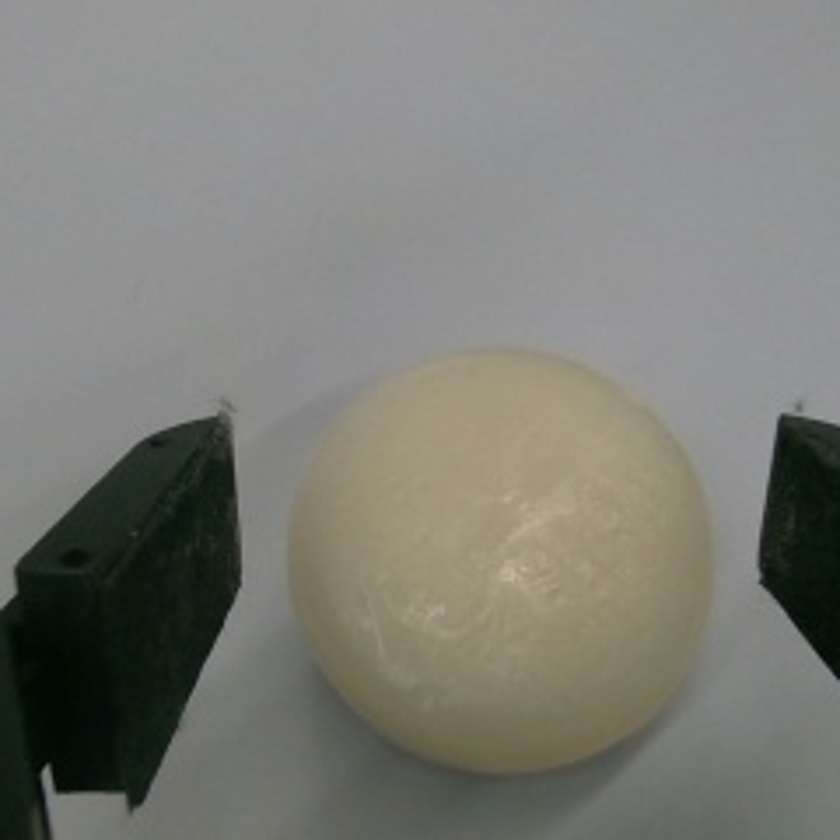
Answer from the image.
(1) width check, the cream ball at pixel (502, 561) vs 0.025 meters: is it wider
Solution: yes
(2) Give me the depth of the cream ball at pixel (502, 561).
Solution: Estimated at 10.5 centimeters.
